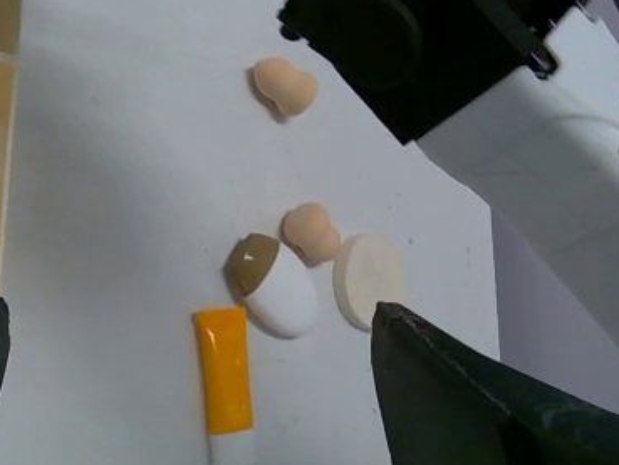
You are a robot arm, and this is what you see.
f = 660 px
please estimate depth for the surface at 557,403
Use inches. 3.6 in
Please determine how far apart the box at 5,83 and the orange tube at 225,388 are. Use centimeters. 26.2 cm
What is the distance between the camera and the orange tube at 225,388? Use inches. 18.8 in
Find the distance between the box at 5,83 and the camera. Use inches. 13.1 in
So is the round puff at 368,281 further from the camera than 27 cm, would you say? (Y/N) Y
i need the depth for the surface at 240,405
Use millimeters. 484 mm
